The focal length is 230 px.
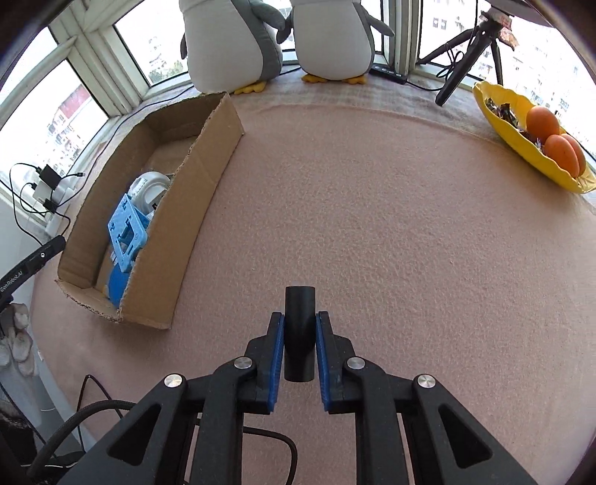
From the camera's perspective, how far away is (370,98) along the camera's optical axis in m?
0.256

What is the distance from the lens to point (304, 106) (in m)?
0.263

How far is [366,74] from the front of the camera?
0.290m

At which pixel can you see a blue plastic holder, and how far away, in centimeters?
(126,231), 14.5 centimeters

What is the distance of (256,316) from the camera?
170mm

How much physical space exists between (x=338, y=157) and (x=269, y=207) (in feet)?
0.288

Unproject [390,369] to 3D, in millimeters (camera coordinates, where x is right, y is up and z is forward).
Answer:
(64, -77, 140)

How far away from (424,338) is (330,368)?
105 millimetres

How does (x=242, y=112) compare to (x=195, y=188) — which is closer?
(x=195, y=188)

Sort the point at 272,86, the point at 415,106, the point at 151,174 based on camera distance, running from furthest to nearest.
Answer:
the point at 272,86, the point at 415,106, the point at 151,174

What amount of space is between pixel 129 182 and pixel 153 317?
22.1 cm

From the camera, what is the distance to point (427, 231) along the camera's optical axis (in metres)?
0.173

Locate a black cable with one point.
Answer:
(111, 406)

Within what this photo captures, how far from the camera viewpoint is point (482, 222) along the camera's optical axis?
0.545 feet

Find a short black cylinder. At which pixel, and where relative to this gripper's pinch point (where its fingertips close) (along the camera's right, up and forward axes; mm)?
[300,298], offset (-1, 16, -8)

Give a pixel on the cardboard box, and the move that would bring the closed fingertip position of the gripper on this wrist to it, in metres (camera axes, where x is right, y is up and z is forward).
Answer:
[186,223], offset (-0.099, 0.067, 0.052)

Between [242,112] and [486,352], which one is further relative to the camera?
[242,112]

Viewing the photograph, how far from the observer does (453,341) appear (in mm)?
137

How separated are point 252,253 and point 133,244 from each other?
98mm

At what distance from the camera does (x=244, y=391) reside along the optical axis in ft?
0.223

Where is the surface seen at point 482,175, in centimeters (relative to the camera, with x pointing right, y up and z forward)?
(20.6, 9.4, 18.4)
